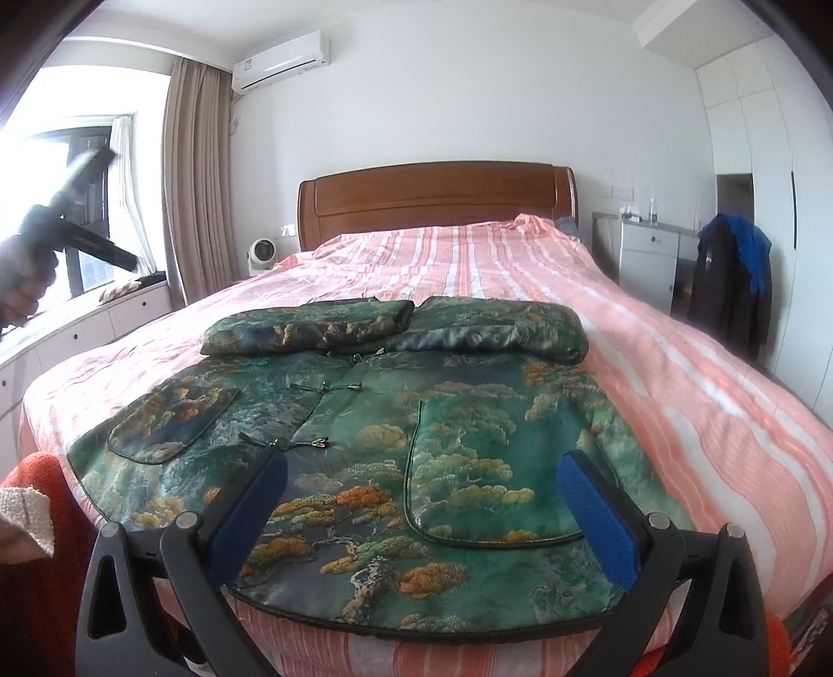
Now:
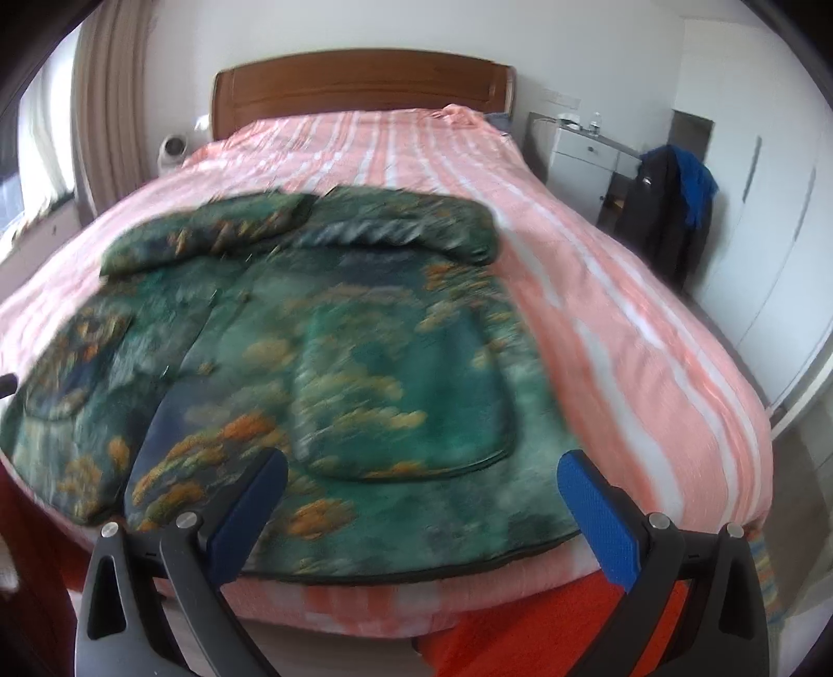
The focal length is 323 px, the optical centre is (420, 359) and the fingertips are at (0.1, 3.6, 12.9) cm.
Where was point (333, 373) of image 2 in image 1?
[447, 456]
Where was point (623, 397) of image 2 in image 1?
[711, 464]
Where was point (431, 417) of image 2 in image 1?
[539, 493]
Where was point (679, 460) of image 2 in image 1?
[767, 513]
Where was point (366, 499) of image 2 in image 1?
[478, 563]
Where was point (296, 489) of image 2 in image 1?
[408, 554]
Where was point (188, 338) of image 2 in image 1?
[297, 418]
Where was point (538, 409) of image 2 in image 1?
[635, 479]
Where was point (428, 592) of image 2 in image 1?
[529, 660]
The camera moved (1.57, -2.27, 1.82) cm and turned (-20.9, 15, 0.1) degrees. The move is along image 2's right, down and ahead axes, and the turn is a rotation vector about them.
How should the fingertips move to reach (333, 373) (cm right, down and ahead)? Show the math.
Match in image 1: (447, 456)
Lens distortion: too large to triangulate
Depth by eye ≈ 19.5 cm
Right of the camera ≈ -5.4 cm
Down from the camera ≈ 0.9 cm
Offset = (right, down, depth) - fingertips = (-5.4, 0.9, 19.5) - (0.1, 3.6, 12.9) = (-5.5, -2.7, 6.6) cm
Between the fingers? no
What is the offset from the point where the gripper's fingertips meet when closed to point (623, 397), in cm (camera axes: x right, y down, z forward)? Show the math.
Match in image 1: (711, 464)
Lens distortion: too large to triangulate
Depth by eye ≈ 24.3 cm
Right of the camera ≈ 18.0 cm
Down from the camera ≈ 3.3 cm
Offset = (right, down, depth) - fingertips = (18.0, 3.3, 24.3) - (0.1, 3.6, 12.9) = (17.9, -0.3, 11.4) cm
Between the fingers? no
